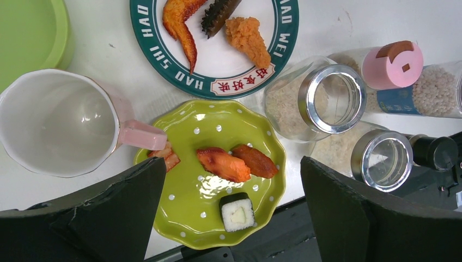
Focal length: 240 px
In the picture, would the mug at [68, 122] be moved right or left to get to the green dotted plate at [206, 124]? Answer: right
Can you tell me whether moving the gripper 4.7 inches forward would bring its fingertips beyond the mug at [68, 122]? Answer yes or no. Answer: Yes
